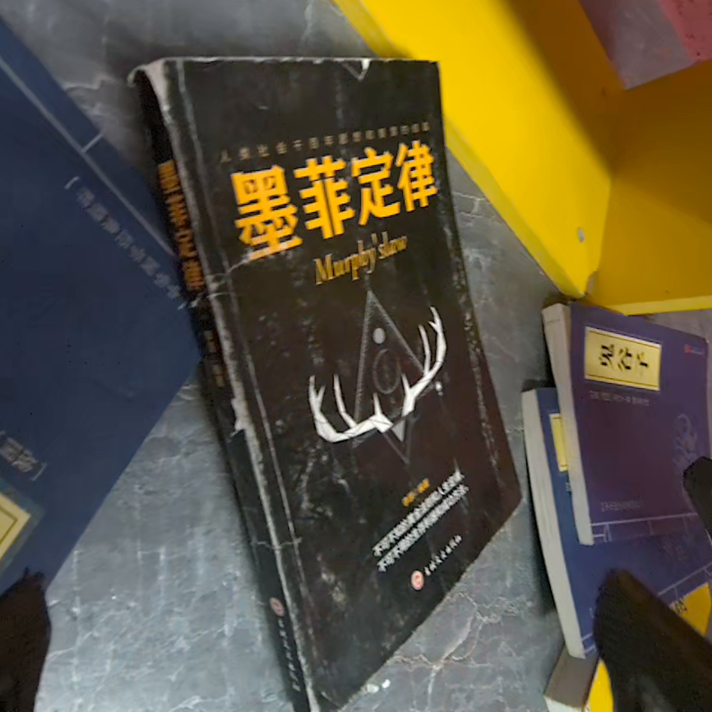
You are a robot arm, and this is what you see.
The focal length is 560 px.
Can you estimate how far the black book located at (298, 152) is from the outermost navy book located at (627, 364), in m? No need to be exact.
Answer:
About 0.29 metres apart.
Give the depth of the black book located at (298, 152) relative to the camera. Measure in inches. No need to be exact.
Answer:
Approximately 8 inches.
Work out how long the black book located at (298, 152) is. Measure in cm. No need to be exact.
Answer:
Maybe 21 centimetres.
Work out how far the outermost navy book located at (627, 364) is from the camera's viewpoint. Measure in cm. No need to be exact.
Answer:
I'd say 37 centimetres.
